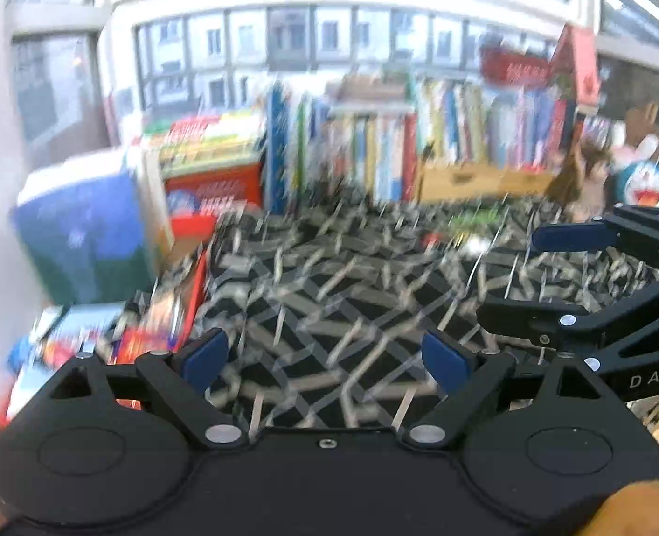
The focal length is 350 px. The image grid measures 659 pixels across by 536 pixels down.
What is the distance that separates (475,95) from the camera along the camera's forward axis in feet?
2.54

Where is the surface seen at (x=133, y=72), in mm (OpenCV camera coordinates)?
(-530, -518, 720)

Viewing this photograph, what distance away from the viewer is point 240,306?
0.51 meters

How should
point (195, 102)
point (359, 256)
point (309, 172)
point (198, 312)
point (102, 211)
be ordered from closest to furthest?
point (102, 211)
point (198, 312)
point (359, 256)
point (309, 172)
point (195, 102)

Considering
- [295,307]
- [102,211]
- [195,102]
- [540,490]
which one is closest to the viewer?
[540,490]

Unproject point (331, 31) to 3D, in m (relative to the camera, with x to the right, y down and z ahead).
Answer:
(0.006, -0.670, 0.830)

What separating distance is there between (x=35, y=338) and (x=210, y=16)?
0.89m

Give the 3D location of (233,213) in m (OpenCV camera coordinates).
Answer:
(-0.199, -0.112, 0.703)

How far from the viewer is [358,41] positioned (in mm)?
856

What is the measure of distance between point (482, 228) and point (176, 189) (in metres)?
0.69

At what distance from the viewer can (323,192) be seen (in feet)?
2.64

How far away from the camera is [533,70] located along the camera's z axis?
73.5 cm

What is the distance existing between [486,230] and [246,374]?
59.9cm

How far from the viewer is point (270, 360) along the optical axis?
0.46 m

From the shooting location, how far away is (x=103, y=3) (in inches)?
21.37

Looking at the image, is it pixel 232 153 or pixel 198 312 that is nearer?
pixel 198 312

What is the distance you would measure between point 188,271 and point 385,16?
877mm

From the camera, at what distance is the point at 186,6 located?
2.122ft

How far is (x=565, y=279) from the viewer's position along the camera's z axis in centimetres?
58.8

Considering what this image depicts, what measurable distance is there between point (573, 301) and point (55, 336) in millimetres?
865

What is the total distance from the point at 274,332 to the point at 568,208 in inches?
32.88

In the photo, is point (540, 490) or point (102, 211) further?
point (102, 211)

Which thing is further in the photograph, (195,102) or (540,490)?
(195,102)
